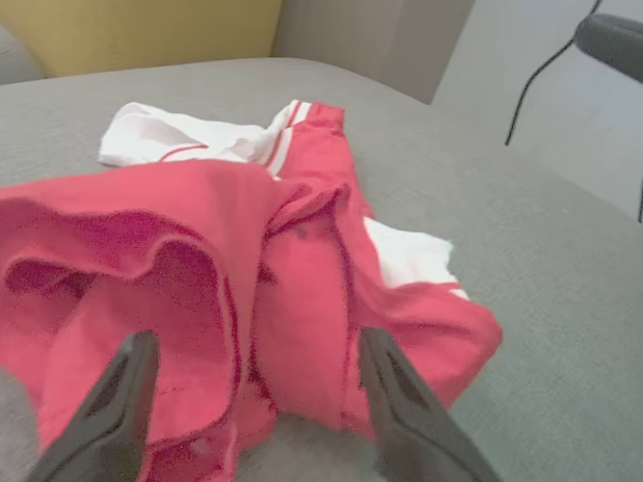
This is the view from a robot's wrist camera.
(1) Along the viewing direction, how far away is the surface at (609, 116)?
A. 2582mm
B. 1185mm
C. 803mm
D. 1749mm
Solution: C
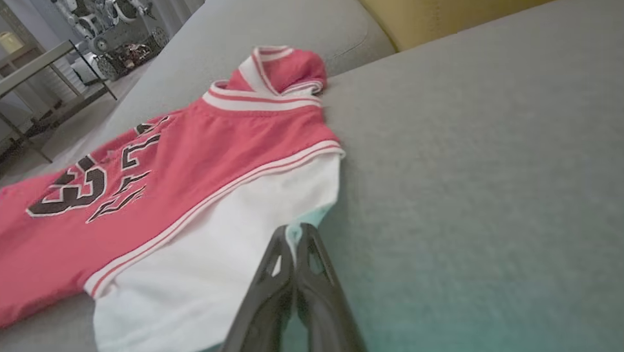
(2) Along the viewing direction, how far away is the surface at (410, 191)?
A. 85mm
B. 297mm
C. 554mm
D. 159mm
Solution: D
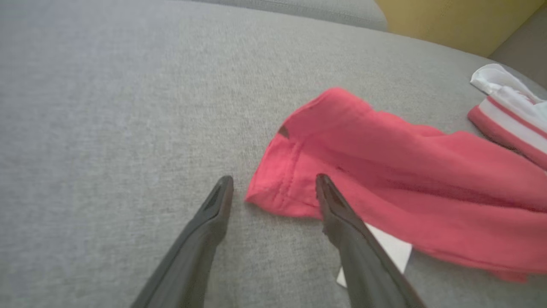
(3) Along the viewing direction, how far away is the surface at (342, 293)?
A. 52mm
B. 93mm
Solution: B
